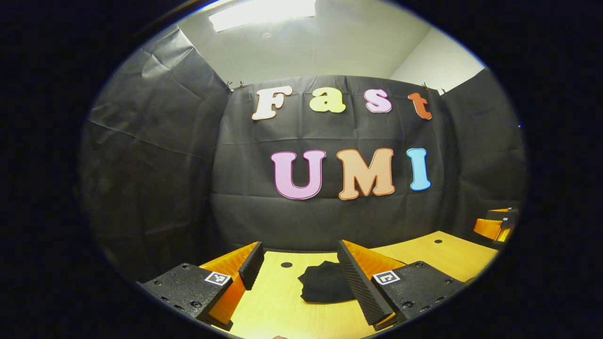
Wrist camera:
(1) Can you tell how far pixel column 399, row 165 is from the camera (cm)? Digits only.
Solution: 71.1
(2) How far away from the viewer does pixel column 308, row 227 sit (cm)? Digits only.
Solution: 74.4
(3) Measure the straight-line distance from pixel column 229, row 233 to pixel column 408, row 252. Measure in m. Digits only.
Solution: 1.014
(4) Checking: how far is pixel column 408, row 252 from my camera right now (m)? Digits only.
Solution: 0.491
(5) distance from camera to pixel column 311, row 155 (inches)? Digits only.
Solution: 31.3
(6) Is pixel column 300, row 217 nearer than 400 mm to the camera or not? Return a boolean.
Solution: false
